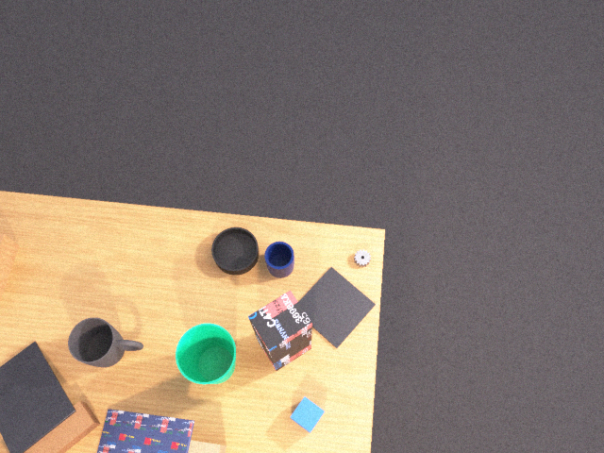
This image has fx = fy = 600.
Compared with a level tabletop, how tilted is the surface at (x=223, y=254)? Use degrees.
0 deg

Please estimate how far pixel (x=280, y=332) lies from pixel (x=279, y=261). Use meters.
0.259 metres

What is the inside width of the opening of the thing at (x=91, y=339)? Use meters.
0.068 metres

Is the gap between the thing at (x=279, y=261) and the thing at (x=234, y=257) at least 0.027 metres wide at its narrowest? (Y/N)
N

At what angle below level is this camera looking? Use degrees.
68 deg

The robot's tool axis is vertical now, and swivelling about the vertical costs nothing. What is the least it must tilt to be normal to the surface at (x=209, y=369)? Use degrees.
0 deg

